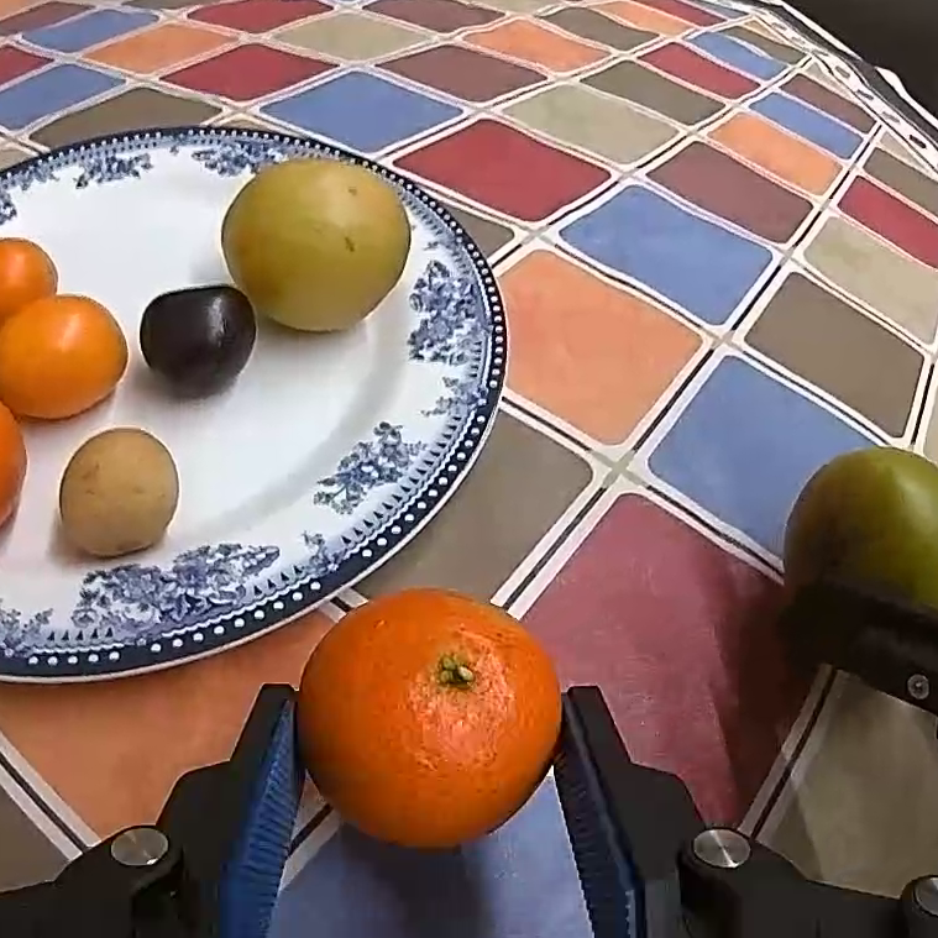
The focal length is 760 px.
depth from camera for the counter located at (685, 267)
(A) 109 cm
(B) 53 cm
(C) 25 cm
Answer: C
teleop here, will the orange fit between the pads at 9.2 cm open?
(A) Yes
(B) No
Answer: A
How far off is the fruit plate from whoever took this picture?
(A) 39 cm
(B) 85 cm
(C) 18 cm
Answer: C
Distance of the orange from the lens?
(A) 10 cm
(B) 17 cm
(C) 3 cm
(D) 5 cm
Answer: A
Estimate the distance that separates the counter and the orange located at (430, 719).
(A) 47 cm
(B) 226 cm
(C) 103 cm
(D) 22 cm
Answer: D
